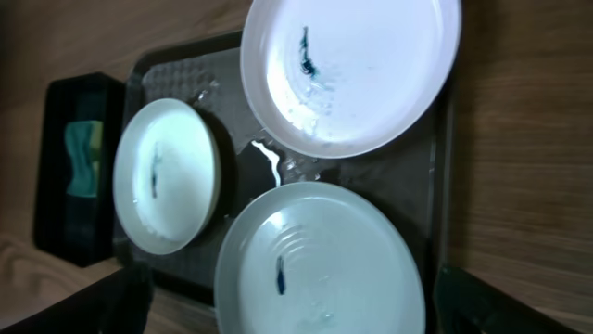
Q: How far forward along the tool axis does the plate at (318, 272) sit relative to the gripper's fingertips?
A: Roughly 12.8 cm ahead of the tips.
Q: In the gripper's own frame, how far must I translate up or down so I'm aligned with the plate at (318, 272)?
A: Move the gripper 12.1 cm down.
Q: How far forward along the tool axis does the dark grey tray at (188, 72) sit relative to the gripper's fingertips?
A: Roughly 31.4 cm ahead of the tips.
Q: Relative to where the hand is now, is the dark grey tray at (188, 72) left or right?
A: I'm going with left.
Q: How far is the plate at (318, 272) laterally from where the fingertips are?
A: Approximately 2.0 cm to the right.
